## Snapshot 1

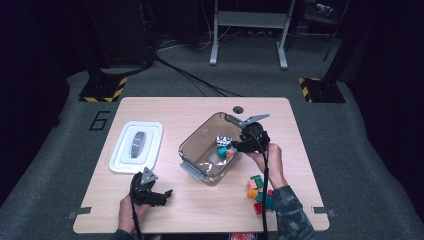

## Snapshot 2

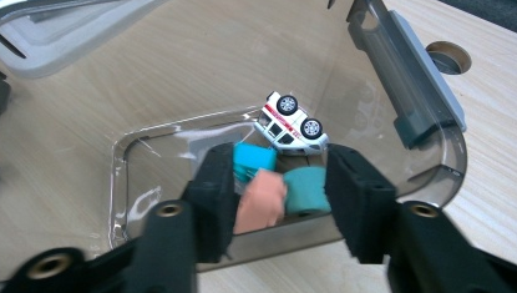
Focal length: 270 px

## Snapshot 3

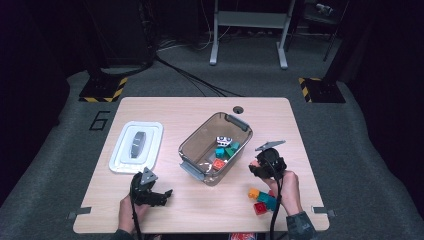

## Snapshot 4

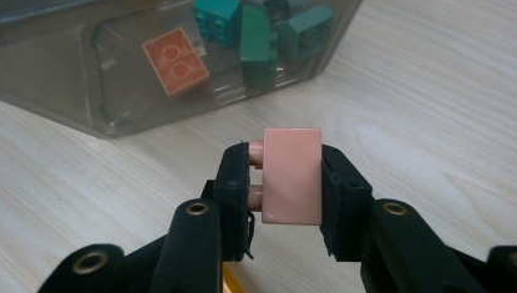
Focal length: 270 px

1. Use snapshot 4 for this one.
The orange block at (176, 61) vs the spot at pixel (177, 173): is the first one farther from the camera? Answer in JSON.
{"estimate": false}
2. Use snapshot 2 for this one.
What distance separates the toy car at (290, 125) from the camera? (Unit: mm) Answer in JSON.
{"estimate_mm": 219}
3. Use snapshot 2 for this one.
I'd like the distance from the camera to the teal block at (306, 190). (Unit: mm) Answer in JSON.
{"estimate_mm": 197}
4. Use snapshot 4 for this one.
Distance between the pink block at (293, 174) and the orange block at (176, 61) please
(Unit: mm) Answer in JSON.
{"estimate_mm": 83}
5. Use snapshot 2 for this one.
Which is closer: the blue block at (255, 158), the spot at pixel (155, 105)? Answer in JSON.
{"estimate": "blue block at (255, 158)"}
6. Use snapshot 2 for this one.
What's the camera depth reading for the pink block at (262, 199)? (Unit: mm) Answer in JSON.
{"estimate_mm": 188}
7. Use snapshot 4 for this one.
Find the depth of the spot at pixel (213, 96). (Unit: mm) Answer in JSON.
{"estimate_mm": 185}
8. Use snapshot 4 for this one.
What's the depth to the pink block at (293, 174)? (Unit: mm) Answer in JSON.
{"estimate_mm": 92}
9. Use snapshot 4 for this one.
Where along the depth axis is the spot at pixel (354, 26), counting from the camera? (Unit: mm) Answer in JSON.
{"estimate_mm": 230}
